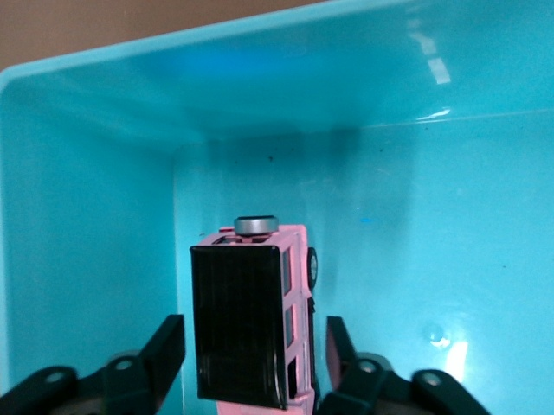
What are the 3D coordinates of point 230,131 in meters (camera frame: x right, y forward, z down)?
(-0.026, 0.182, -0.042)

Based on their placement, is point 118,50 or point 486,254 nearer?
point 118,50

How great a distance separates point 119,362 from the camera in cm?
11.2

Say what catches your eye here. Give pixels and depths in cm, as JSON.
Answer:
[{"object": "pink jeep toy", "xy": [251, 320], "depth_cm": 13.9}]

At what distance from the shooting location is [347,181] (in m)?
0.18

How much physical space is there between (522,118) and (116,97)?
179 millimetres

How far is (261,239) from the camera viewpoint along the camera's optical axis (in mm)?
147

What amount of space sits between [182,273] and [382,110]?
147mm

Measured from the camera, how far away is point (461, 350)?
0.16m

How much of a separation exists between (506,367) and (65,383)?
0.18 metres

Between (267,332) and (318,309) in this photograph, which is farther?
(318,309)

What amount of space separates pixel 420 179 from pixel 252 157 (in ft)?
0.30

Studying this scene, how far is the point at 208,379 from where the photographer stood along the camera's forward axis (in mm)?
145

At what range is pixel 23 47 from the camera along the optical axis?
239mm

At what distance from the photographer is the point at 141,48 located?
100mm

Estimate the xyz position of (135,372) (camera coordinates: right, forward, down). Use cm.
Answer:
(-4.7, 10.9, 5.4)

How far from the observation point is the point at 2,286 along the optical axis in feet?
0.39

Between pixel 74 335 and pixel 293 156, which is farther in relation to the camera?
pixel 293 156
